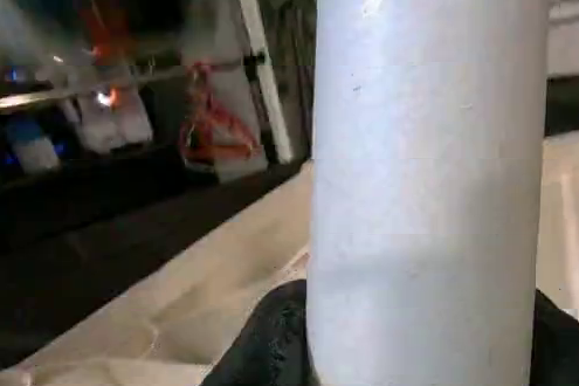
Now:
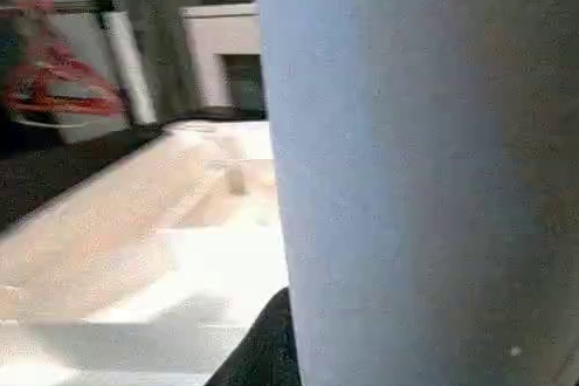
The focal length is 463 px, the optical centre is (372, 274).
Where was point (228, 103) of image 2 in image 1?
hidden
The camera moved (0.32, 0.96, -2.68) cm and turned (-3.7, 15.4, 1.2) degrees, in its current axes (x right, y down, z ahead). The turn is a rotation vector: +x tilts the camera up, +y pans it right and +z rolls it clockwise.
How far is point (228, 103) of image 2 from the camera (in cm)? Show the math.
In image 1: hidden, so can't triangulate
Depth ≈ 86.3 cm
